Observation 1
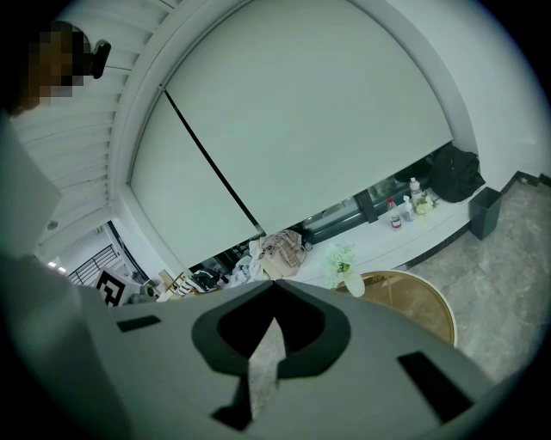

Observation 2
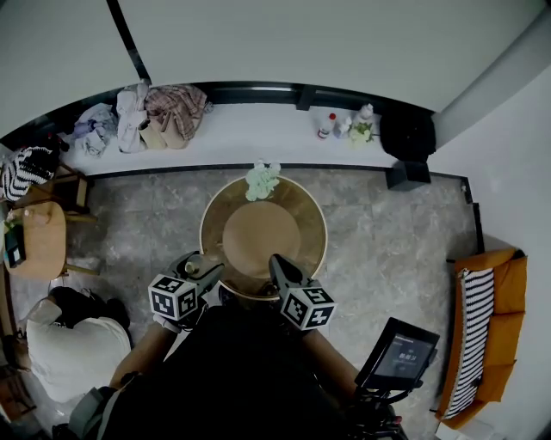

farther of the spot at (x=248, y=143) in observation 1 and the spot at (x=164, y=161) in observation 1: The spot at (x=164, y=161) in observation 1
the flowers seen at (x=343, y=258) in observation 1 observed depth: 374 millimeters
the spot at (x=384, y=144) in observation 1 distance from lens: 596 millimeters
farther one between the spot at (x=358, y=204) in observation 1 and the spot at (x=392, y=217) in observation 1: The spot at (x=358, y=204) in observation 1
